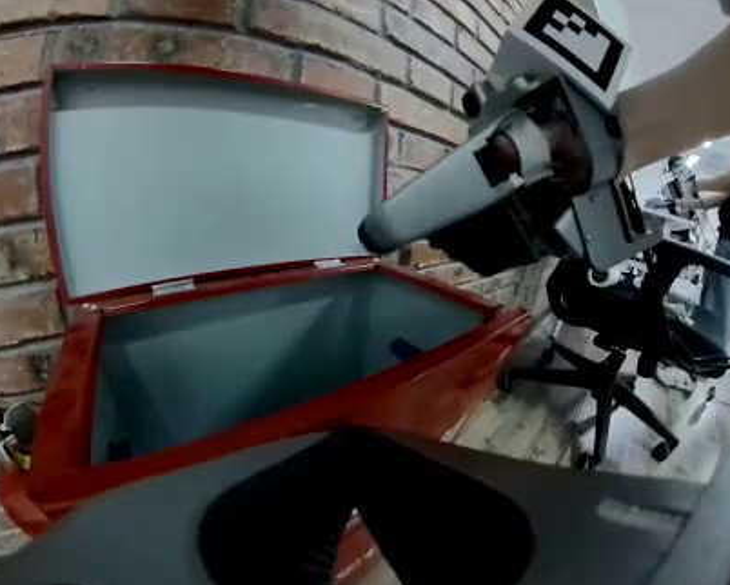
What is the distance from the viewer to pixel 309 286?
31.9 cm

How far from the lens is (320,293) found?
1.095 ft

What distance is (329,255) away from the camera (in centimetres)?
32.8

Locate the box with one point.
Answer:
(57, 436)

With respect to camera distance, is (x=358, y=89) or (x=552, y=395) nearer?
(x=358, y=89)

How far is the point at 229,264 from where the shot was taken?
0.25m

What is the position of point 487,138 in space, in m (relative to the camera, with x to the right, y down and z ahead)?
(0.061, -0.075, 0.119)

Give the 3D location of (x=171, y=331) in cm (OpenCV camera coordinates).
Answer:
(-18.5, 3.7, 22.4)

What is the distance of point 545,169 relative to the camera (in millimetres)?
124

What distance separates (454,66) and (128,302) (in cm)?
59.2

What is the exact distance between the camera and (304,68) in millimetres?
256

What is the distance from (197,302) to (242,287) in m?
0.05

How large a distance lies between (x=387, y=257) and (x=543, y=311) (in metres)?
1.46

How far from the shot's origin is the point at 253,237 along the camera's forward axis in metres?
0.26

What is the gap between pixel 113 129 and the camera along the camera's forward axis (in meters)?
0.16

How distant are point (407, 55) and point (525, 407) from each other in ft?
3.35

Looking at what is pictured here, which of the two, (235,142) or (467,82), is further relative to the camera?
(467,82)

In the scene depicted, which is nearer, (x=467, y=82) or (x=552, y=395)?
(x=467, y=82)
